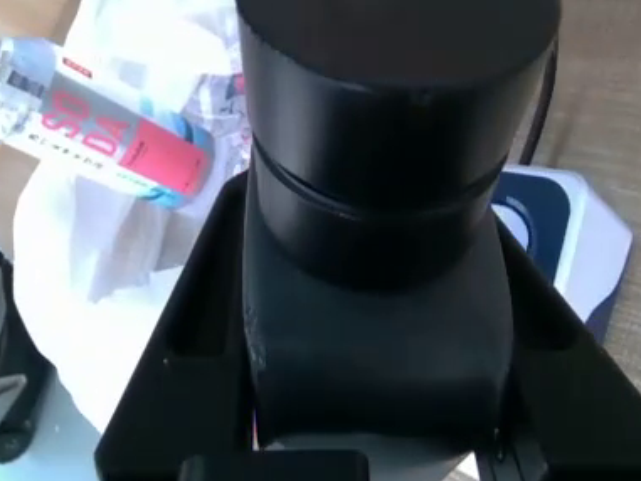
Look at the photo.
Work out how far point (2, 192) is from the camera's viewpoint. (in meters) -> 0.662 meters
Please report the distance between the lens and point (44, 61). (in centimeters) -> 25.7 centimeters
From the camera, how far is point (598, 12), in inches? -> 10.2 inches
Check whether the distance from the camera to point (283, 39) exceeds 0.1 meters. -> no
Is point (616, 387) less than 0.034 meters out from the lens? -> no
